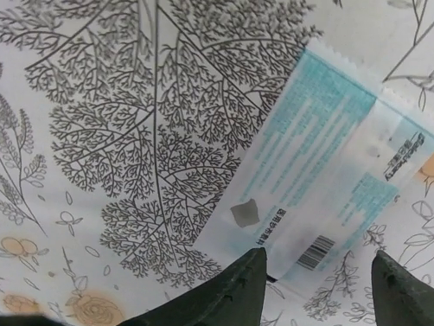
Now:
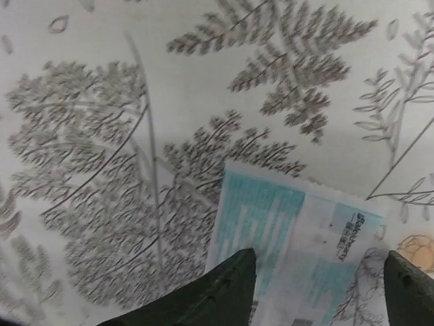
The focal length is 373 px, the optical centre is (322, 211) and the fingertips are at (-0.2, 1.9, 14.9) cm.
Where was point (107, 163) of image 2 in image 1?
[103, 9]
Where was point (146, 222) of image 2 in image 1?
[142, 90]
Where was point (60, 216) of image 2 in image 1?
[46, 73]
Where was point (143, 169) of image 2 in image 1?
[144, 21]
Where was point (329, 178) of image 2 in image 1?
[349, 50]
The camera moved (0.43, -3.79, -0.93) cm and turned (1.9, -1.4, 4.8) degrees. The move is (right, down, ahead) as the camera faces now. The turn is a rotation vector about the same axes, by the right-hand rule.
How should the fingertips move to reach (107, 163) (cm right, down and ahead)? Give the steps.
In image 1: (103, 9)
Lens distortion: small
Without the rotation = (103, 9) rotated by (-1.9, 1.4, -4.8) degrees = (103, 45)
Shift in y = 45 − 163 = -118 px
Pixels from centre = 45 − 211 = -166 px
Depth = (focal length × move down − pixels from centre × move ahead) / shift = (373 × (-3.79) − (-166) × (-0.93)) / (-118) = (-1413.67 − 154.38) / (-118) = -1568.05 / (-118) = 13.3 cm
Right of the camera = (x − centre x) × depth / focal length = (107 − 322) × 13.3 / 373 = -7.7 cm
Down from the camera = (y − centre y) × depth / focal length = (163 − 211) × 13.3 / 373 = -1.7 cm
Offset = (right, down, depth) − fingertips = (-7.7, -1.7, 13.3) − (-0.2, 1.9, 14.9) = (-7.5, -3.6, -1.6) cm
Would closing now pinch that exact spot? no
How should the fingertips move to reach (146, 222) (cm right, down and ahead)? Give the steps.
In image 1: (142, 90)
Lens distortion: small
Without the rotation = (142, 90) rotated by (-1.9, 1.4, -4.8) degrees = (146, 120)
Shift in y = 120 − 222 = -102 px
Pixels from centre = 120 − 211 = -91 px
Depth = (focal length × move down − pixels from centre × move ahead) / shift = (373 × (-3.79) − (-91) × (-0.93)) / (-102) = (-1413.67 − 84.63) / (-102) = -1498.3 / (-102) = 14.7 cm
Right of the camera = (x − centre x) × depth / focal length = (146 − 322) × 14.7 / 373 = -6.9 cm
Down from the camera = (y − centre y) × depth / focal length = (222 − 211) × 14.7 / 373 = 0.4 cm
Offset = (right, down, depth) − fingertips = (-6.9, 0.4, 14.7) − (-0.2, 1.9, 14.9) = (-6.7, -1.5, -0.2) cm
Would closing now pinch that exact spot? no
